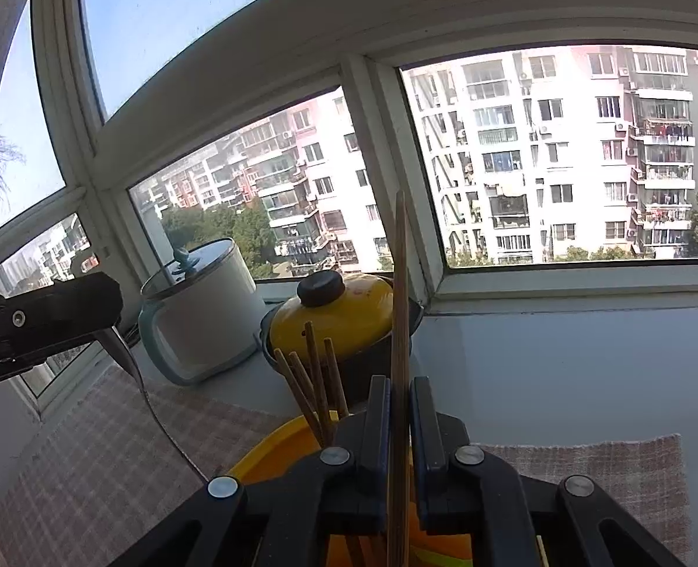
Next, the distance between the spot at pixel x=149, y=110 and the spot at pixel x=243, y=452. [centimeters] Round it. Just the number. 56
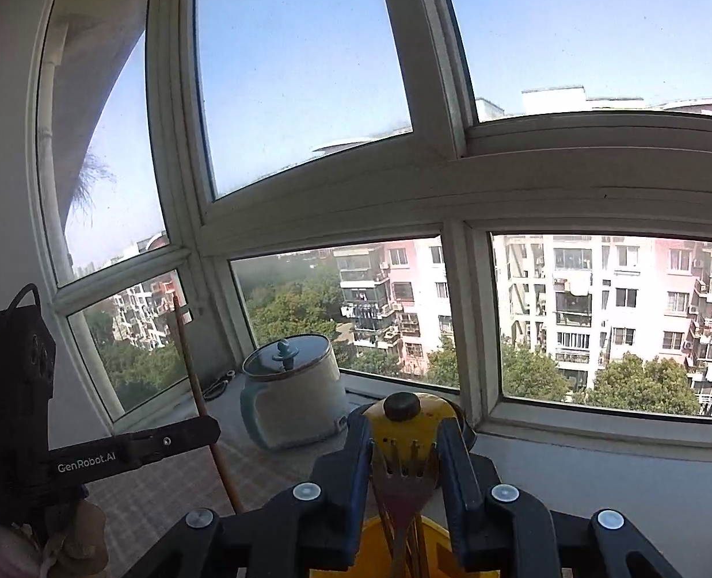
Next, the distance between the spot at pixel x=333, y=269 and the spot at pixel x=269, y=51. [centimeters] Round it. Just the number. 48
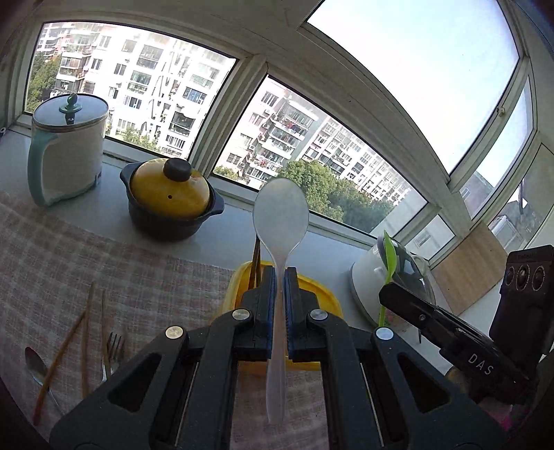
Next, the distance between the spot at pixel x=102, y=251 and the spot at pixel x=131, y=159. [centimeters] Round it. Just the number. 26
